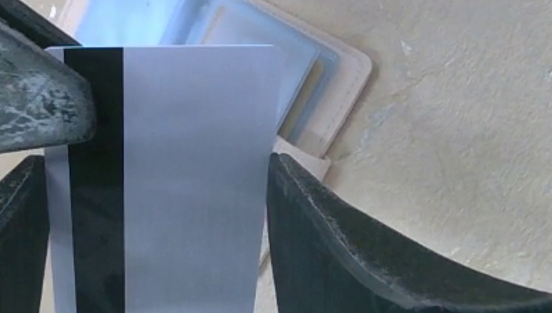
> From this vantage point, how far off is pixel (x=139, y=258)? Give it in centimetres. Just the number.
15.0
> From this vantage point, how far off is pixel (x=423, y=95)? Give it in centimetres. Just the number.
22.2
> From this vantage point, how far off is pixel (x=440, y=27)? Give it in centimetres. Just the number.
21.9
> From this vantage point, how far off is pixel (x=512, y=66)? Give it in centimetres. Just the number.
20.9
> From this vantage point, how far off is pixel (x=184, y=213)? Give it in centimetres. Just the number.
14.6
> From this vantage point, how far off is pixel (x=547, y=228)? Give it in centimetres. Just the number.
20.6
